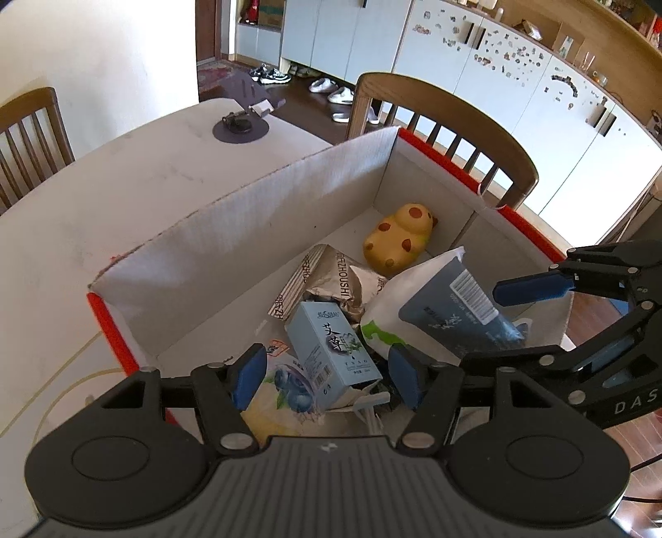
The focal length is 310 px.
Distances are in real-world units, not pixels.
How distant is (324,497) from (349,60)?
224.6 centimetres

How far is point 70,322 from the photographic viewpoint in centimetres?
21.3

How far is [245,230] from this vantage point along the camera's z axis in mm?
207

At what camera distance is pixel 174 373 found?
0.692ft

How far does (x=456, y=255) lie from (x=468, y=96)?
175.2 centimetres

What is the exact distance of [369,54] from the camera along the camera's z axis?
1.607m

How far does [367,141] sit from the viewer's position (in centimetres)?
24.1

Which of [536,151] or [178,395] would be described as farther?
[536,151]

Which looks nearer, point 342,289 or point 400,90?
point 342,289

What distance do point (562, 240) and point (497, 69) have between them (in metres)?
1.097

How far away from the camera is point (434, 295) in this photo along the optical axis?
0.534 ft

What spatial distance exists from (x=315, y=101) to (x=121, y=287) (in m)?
2.233

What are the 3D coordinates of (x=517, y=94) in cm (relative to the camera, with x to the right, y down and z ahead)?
(100.5, -96.3, 120.6)

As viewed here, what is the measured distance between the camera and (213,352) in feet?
0.746

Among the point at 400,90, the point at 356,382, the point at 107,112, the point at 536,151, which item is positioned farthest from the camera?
the point at 536,151

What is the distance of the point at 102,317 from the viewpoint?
126mm

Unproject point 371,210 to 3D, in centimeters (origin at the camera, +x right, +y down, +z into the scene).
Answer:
(4.9, -7.3, 33.9)

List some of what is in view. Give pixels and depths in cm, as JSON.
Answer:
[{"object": "yellow spotted toy", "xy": [399, 240], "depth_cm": 26.2}, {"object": "blueberry pouch", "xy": [286, 392], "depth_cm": 18.1}, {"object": "open cardboard carton", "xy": [248, 231], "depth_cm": 21.0}, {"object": "silver snack wrapper", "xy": [339, 277], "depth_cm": 23.3}, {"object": "phone stand", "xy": [240, 123], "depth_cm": 40.1}, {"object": "light blue herbal-oil box", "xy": [331, 352], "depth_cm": 18.3}]
